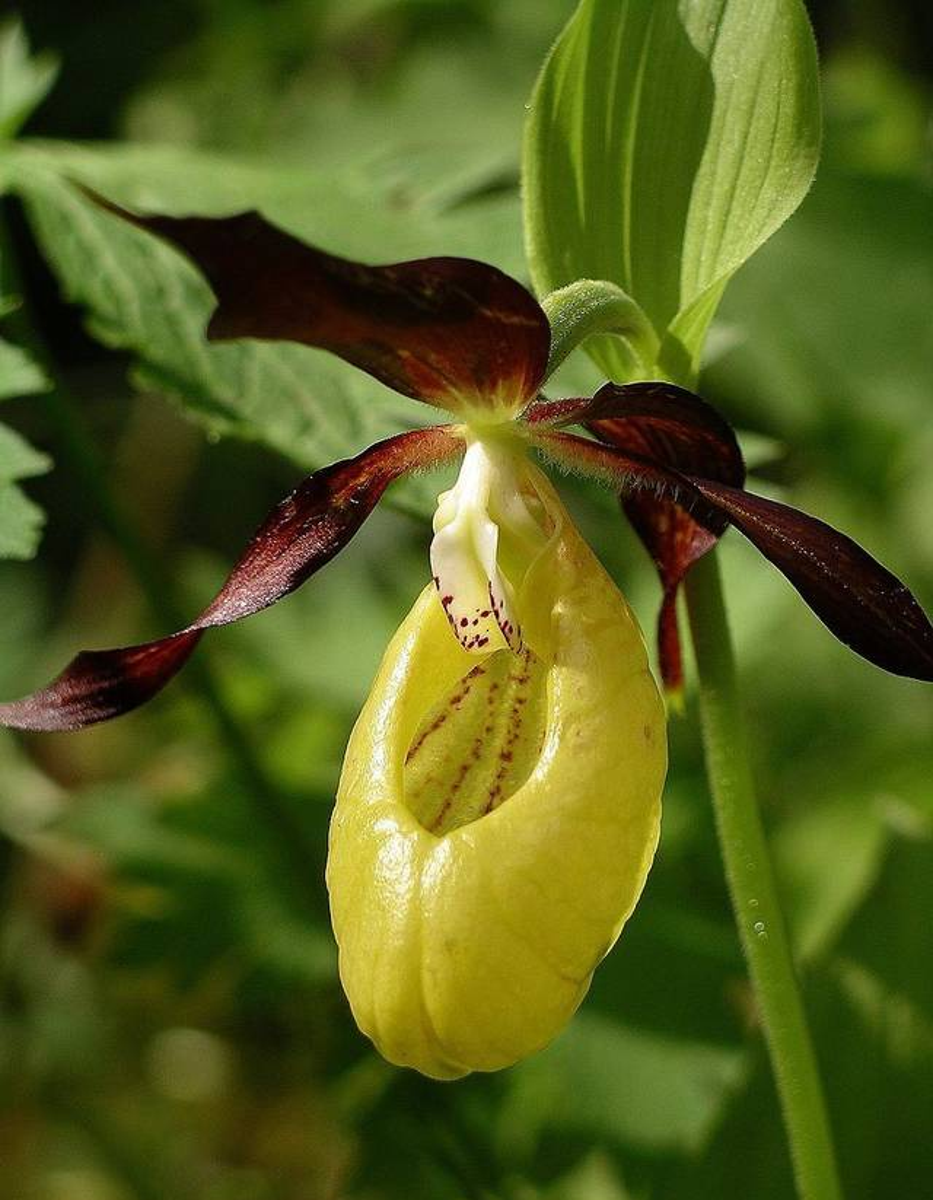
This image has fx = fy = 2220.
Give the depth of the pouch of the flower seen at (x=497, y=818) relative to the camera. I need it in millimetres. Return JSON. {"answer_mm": 133}
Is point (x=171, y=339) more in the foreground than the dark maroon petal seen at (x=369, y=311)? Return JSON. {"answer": false}
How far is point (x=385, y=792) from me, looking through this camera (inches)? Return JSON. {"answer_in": 5.5}
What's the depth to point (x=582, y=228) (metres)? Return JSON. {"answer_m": 0.142}
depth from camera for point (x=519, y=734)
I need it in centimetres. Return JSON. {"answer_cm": 14.4}
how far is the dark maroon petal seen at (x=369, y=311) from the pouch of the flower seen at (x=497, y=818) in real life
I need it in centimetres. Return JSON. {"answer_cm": 3.1}
